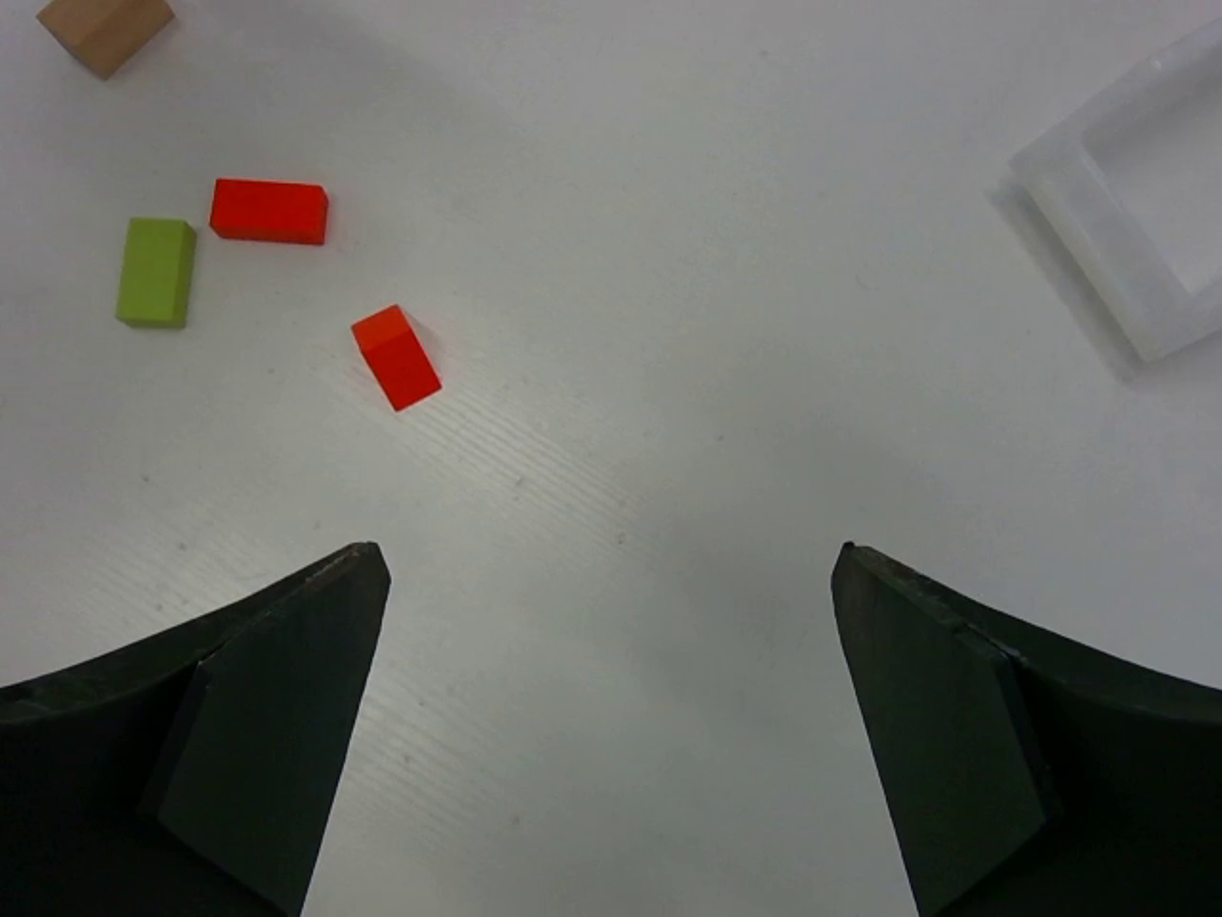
> Is the red block at (256, 211) too broad to fit between fingers with a 5 cm opening?
No
> Express, in the camera's frame, the shift needed to bring the red block at (256, 211) to the location of the lime green block at (159, 256): left/right, up/down, forward/back. Answer in cm.
left: 4.2; down: 2.3; back: 0.7
